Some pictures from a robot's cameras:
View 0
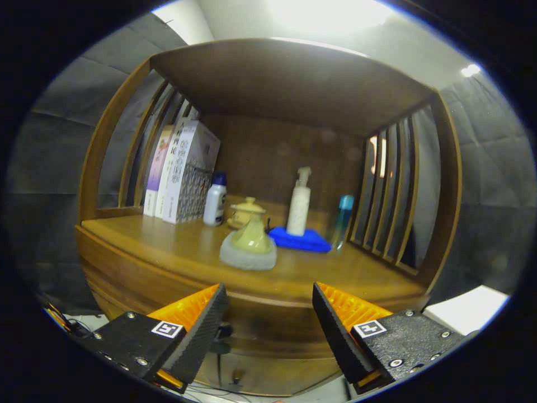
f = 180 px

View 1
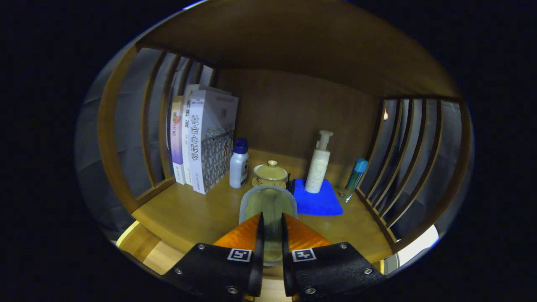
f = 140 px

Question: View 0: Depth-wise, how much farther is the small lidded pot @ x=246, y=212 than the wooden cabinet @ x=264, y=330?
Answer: Roughly 25.3 cm.

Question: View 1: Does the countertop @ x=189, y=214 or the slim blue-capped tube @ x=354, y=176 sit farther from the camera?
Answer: The slim blue-capped tube.

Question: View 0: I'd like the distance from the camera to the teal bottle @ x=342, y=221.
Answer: Roughly 40.7 cm.

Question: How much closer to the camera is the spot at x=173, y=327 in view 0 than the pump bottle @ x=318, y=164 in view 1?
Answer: 25.8 cm.

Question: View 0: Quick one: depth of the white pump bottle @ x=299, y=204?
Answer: Roughly 42.1 cm.

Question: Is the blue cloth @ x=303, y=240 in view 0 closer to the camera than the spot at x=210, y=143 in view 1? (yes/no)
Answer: No.

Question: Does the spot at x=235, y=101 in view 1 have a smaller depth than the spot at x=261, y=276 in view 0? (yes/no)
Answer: No.

